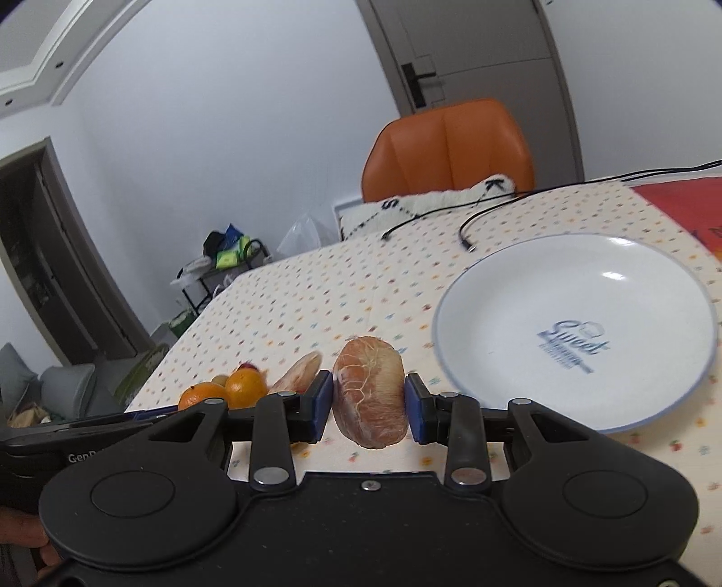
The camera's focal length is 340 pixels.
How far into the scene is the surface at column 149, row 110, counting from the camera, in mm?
1518 mm.
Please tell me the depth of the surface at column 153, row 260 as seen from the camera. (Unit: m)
2.129 m, roughly.
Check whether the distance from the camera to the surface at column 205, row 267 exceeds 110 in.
No.
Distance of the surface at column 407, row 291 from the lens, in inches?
About 14.1 in from the camera.
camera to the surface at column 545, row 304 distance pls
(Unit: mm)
Roughly 249 mm.
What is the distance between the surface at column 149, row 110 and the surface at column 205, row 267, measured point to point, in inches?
roughly 43.6 in
